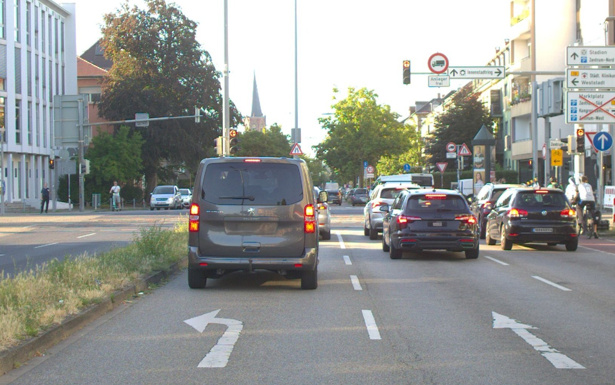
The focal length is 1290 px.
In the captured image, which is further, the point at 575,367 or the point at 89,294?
the point at 89,294

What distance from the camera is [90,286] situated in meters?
16.3

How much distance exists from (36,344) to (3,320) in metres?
0.89

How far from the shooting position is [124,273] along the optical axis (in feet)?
60.3

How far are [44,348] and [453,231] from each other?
15.1m

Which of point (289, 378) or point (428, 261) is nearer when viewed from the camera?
point (289, 378)

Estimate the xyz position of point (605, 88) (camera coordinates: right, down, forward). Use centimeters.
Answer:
(1005, -348, 4381)

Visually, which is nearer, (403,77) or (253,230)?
(253,230)

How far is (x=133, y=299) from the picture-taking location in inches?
641

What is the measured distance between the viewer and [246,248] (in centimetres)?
1774

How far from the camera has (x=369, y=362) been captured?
1107 cm

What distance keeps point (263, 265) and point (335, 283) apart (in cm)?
254

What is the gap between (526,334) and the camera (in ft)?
43.4

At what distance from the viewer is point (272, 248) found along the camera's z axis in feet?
58.1

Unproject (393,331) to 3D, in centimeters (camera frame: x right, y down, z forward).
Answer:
(89, 143, 1346)

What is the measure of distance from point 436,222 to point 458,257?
1.89m

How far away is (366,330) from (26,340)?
3.74 m

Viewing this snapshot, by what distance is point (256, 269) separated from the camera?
17.9 m

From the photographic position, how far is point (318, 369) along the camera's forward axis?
1071cm

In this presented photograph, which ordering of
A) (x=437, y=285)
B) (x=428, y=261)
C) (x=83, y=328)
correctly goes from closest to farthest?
1. (x=83, y=328)
2. (x=437, y=285)
3. (x=428, y=261)

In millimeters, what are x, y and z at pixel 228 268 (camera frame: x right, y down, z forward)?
(-1078, 1024, 17630)

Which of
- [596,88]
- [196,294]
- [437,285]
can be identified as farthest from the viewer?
[596,88]

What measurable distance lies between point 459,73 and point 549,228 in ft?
49.8
